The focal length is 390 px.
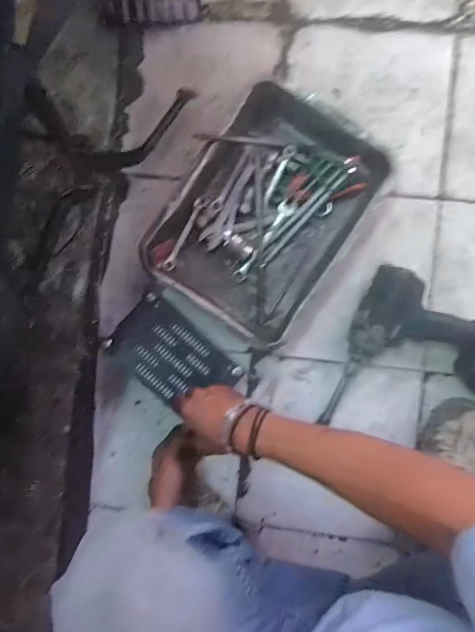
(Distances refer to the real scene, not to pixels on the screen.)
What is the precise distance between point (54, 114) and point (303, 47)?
44.6 centimetres

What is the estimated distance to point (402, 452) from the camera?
1.312ft

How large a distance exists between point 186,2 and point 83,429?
2.671 ft

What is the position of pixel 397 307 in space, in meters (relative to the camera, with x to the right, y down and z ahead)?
(0.255, -0.014, 0.619)

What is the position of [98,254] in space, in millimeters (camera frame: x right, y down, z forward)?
(-251, -111, 703)

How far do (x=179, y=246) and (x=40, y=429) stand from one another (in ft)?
1.303

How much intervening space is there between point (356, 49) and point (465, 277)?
0.451 metres

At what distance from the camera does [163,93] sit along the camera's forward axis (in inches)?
27.21

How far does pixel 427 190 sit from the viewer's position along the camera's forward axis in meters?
0.677

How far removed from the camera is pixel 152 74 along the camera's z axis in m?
0.697

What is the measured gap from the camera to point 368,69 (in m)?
0.691

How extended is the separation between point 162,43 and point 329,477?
2.496 ft

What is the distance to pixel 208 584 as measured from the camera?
0.261 metres

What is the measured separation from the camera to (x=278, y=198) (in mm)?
673

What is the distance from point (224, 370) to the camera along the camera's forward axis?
2.135 feet

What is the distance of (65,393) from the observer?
2.215 ft

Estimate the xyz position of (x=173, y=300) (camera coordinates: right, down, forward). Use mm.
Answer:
(-107, -26, 645)

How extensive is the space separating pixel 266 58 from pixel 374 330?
0.529 meters
